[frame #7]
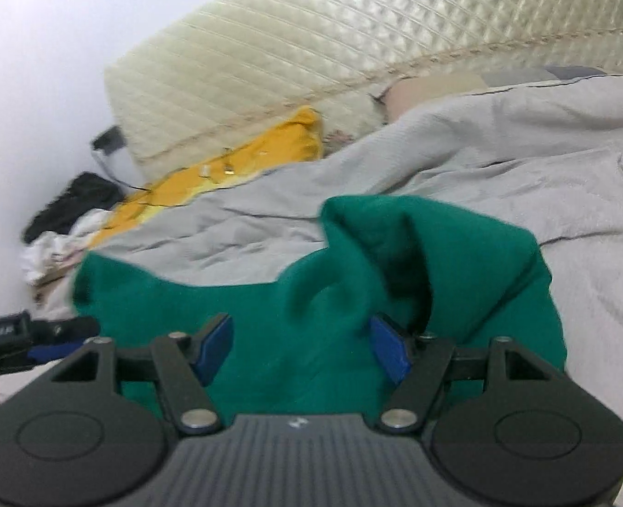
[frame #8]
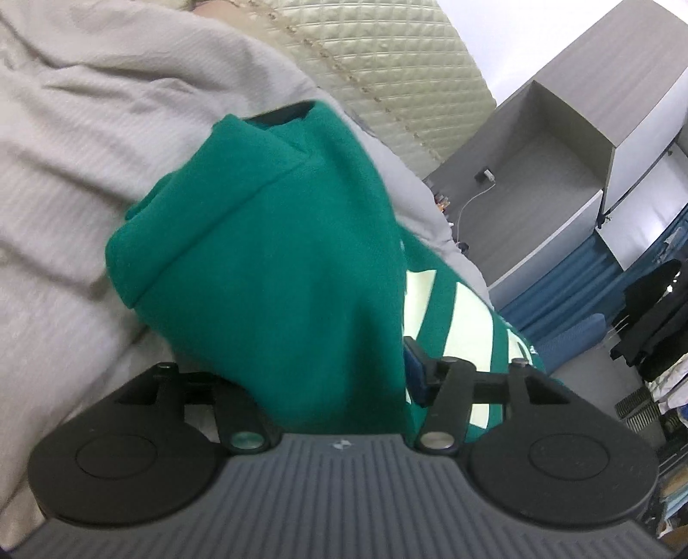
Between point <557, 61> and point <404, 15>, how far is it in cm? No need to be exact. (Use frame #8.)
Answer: 85 cm
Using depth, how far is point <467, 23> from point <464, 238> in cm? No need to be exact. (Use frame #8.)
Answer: 94 cm
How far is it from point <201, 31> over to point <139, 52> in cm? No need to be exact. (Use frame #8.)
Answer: 6 cm
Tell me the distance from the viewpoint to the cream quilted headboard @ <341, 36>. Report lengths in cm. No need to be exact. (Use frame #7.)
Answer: 72 cm
